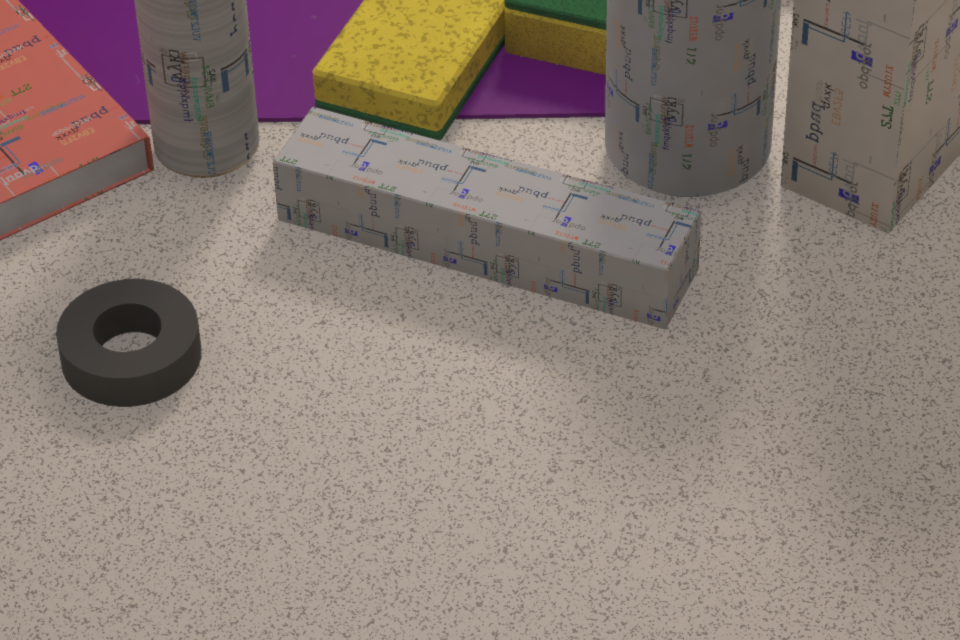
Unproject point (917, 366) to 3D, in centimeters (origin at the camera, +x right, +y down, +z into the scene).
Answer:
(20.3, 2.2, 132.1)

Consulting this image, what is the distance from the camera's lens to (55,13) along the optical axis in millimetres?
1517

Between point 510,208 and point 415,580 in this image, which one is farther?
point 510,208

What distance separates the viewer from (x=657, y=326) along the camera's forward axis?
4.399ft

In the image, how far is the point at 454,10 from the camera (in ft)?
4.821

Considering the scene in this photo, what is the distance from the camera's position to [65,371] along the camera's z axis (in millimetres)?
1319

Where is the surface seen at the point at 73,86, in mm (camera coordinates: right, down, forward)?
(-205, -118, 1441)

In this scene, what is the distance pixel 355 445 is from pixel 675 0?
252 mm

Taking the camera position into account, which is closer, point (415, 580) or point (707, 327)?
point (415, 580)

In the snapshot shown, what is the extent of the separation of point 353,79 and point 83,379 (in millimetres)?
226

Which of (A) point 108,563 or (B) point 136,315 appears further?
(B) point 136,315

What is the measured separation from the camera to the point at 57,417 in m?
1.308

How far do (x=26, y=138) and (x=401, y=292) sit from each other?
209mm

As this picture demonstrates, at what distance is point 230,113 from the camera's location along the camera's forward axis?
54.83 inches

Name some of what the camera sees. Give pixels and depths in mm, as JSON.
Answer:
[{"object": "box", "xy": [489, 216], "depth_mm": 1341}]

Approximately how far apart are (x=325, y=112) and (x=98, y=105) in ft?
0.394

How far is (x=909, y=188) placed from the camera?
138.3 centimetres

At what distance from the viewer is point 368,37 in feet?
4.774
